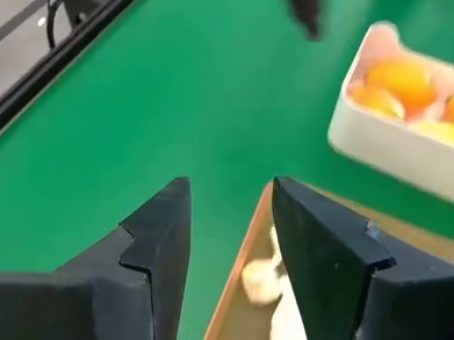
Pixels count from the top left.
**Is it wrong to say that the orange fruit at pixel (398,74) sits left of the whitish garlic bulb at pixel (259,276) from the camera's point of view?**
yes

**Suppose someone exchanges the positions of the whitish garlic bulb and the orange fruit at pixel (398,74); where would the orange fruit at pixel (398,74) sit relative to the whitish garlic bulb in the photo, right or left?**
left

